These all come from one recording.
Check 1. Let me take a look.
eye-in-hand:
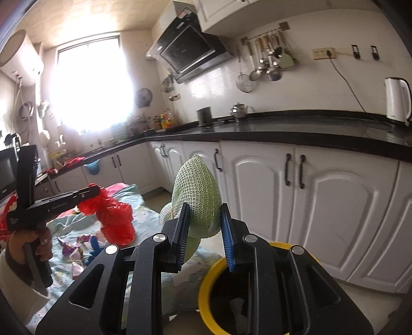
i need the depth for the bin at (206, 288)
Maybe 10.6 in.
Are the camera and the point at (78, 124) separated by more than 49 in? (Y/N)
Y.
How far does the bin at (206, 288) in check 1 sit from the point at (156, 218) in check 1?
The distance is about 10.9 in.
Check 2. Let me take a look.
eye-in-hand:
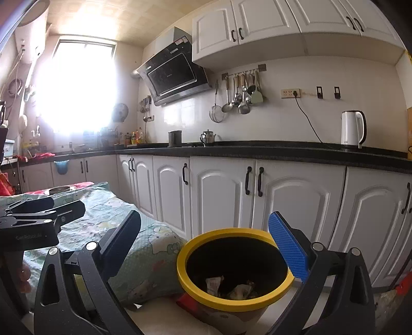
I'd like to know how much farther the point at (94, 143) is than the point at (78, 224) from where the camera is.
By about 59.7 in.
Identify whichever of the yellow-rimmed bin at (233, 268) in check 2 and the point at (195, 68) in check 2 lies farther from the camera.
Probably the point at (195, 68) in check 2.
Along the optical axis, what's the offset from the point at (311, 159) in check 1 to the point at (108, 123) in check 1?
56.9 in farther.
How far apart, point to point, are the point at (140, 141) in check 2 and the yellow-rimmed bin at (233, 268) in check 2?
That's roughly 78.3 in.
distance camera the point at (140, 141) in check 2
79.3 in.
